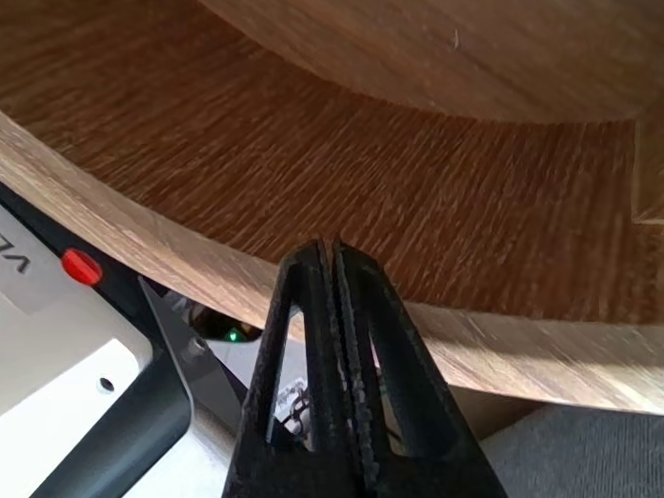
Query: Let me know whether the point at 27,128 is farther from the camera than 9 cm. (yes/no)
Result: yes
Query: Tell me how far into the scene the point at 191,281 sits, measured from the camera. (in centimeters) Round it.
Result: approximately 16 cm
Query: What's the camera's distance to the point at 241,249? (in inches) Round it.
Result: approximately 6 in
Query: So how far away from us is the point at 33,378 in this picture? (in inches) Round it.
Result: approximately 8 in
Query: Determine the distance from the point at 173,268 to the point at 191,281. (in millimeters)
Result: approximately 6 mm
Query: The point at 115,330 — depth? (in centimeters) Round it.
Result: approximately 28 cm
